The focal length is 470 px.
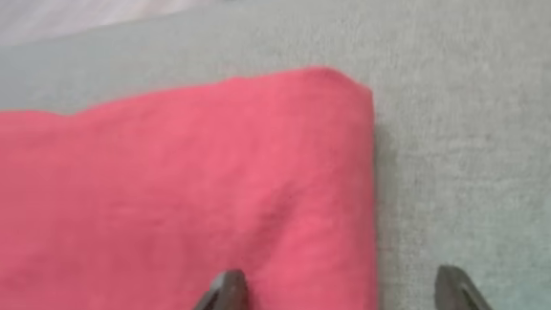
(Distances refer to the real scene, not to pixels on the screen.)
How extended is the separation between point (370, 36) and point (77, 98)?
0.151 metres

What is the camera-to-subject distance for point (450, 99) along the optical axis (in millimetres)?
157

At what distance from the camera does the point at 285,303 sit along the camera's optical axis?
0.099 meters

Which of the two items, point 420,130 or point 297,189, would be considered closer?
point 297,189

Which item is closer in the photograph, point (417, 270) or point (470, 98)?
point (417, 270)

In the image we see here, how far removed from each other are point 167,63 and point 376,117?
12.9cm

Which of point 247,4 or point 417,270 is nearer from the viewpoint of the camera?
point 417,270

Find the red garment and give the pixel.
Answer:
(7, 263)

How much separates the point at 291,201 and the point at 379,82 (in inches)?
3.17

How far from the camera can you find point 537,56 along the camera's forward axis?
0.533 feet

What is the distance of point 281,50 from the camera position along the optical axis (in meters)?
0.222

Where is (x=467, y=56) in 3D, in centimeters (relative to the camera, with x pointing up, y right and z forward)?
(3.6, 7.0, 17.3)

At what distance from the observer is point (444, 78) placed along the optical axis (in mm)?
166

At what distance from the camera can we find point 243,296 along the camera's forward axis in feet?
0.338

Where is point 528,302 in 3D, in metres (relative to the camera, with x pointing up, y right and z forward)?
(-0.033, 0.057, 0.096)

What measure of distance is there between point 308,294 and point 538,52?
5.00 inches

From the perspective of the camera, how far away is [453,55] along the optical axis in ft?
0.580

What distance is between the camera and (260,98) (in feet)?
0.466
